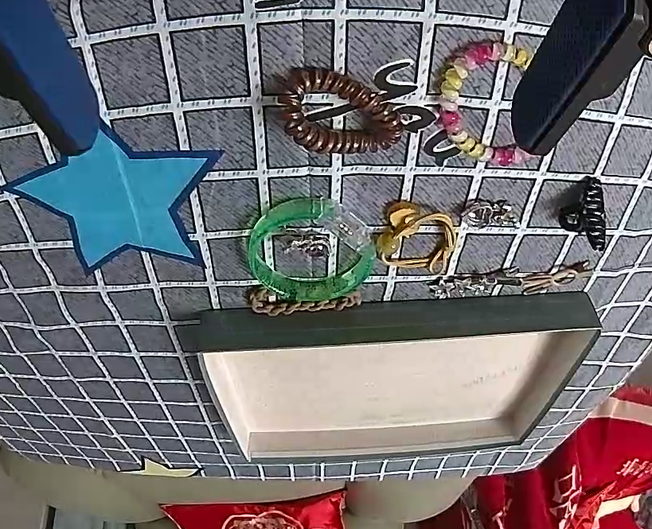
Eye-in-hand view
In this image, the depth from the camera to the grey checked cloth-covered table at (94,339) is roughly 364 millimeters.
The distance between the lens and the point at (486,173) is 262 millimeters.
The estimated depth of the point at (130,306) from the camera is 335 millimeters.
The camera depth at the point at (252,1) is 189 millimeters.
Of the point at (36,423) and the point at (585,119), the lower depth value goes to the point at (585,119).
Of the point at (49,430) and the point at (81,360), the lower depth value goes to the point at (81,360).
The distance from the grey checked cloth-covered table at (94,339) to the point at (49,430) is 248 millimeters.
